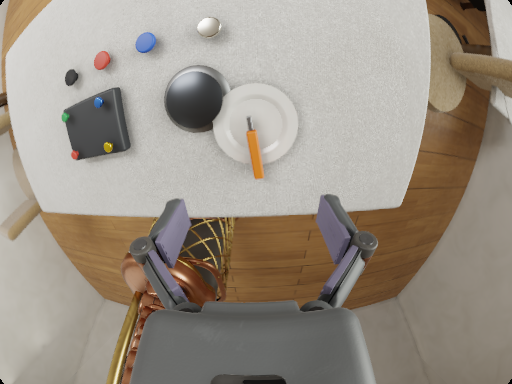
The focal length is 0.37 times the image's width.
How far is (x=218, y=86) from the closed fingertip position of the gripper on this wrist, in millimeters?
295

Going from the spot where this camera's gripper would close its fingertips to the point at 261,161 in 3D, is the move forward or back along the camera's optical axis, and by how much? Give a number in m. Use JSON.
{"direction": "forward", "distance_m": 0.266}

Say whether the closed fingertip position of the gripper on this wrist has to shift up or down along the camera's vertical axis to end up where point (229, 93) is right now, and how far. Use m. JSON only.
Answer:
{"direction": "up", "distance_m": 0.210}

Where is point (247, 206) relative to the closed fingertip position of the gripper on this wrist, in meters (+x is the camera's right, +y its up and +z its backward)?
(-0.020, -0.025, -0.366)

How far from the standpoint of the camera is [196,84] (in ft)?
1.031

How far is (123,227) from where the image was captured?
159.1 centimetres

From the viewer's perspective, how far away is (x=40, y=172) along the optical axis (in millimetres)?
418

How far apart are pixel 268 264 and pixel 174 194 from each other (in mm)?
1581

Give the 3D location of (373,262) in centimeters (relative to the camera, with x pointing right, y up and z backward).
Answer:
(145.3, -87.2, -194.2)

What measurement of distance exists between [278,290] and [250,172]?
2.124m

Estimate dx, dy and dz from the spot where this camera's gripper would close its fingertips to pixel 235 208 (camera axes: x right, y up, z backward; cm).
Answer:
(-5.2, -3.1, -36.9)

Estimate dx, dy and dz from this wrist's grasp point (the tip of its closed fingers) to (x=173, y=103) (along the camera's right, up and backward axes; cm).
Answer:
(-16.4, 19.2, -19.7)

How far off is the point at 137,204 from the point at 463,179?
3.026 meters

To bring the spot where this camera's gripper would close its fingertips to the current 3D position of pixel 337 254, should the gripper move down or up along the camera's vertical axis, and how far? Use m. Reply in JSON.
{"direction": "down", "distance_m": 0.023}

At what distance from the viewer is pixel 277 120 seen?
383 mm

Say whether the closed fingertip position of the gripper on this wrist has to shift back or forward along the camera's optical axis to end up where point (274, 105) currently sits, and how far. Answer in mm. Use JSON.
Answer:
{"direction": "forward", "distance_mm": 229}

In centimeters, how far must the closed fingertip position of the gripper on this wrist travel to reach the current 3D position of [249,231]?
149.4

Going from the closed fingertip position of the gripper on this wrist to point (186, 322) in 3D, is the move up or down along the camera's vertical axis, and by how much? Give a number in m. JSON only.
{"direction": "down", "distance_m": 0.026}

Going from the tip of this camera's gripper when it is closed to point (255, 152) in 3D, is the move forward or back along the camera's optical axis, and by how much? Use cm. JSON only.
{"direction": "forward", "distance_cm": 25.2}

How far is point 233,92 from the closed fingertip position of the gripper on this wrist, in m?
0.299
